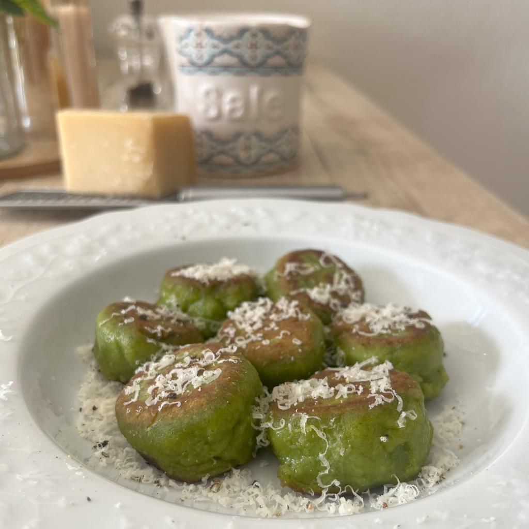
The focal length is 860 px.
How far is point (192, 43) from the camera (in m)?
0.551
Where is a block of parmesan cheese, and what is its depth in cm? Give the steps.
Pixel: (126, 152)
Edges: (60, 147), (193, 157)
Size in the image = √((193 − 60)² + (157 − 147)²) = 133 px
Actual size ≈ 8.2 cm
Distance from the camera = focal length × actual size / size in the image = 860 × 8.2 / 133 = 53.0 cm
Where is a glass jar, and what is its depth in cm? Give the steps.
Pixel: (32, 76)
Edges: (25, 15), (41, 139)
Size in the image = √((41 − 25)² + (139 − 15)²) = 125 px
Actual size ≈ 9.0 cm
Distance from the camera = focal length × actual size / size in the image = 860 × 9.0 / 125 = 61.9 cm
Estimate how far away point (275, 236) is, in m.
0.445
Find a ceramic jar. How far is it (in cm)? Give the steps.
Pixel: (239, 87)
Edges: (220, 16), (262, 173)
Size in the image = √((262 − 220)² + (173 − 16)²) = 163 px
Actual size ≈ 10.7 cm
Distance from the camera = focal length × actual size / size in the image = 860 × 10.7 / 163 = 56.5 cm
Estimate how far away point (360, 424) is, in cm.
32.3
